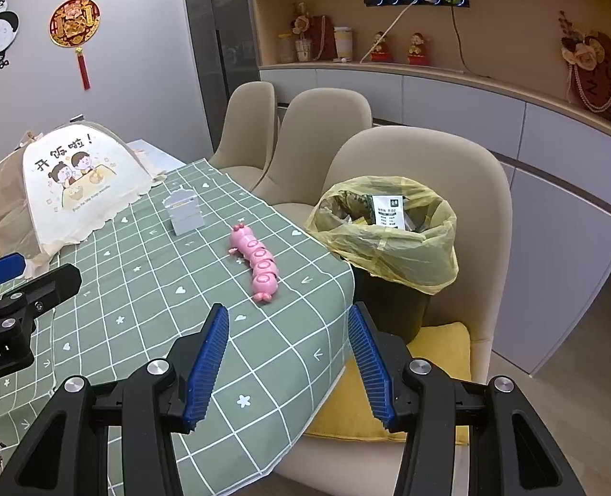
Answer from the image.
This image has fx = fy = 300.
In this photo, of point 336,12 and point 113,37, the one closer to the camera is point 336,12.
The camera sees point 264,48 at a depth of 1.3 m.
Between point 210,6 and point 443,86, the one lying at greater depth is point 210,6.
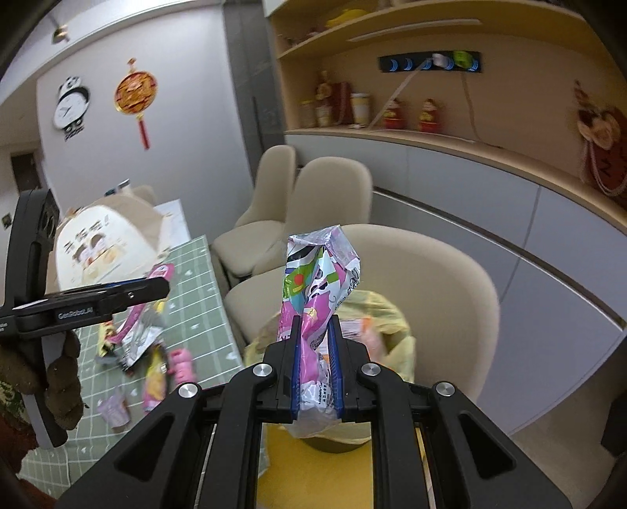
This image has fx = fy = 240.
In this photo, of point 349,369 and point 175,219, the one closer to the camera is point 349,369.
The camera sees point 361,144 at a depth of 0.8 m.
Between point 219,110 and point 483,228, the one lying at greater depth is point 219,110.
